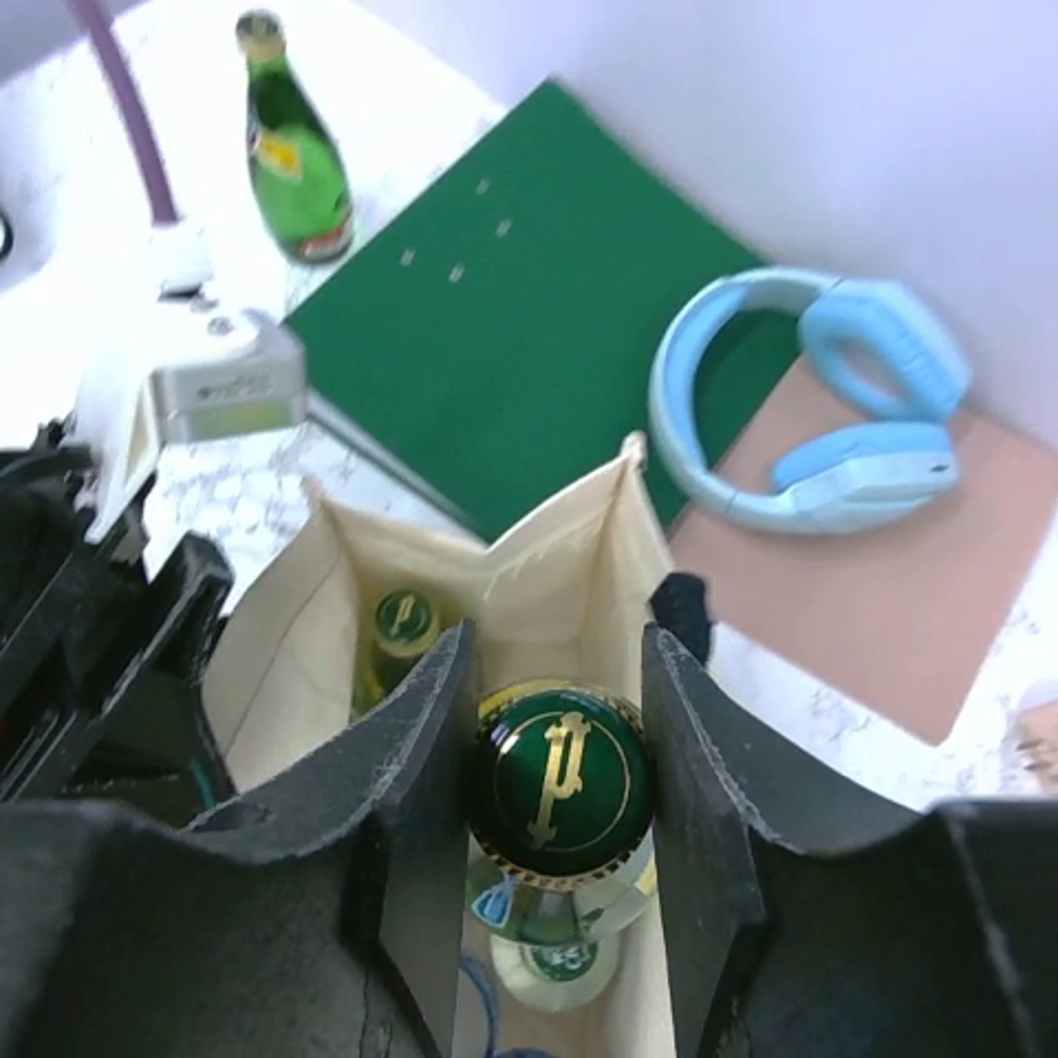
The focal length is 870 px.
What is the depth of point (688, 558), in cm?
59.5
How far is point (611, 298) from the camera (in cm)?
62.2
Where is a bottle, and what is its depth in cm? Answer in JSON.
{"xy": [296, 164], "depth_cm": 57.8}
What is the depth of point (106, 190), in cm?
68.3
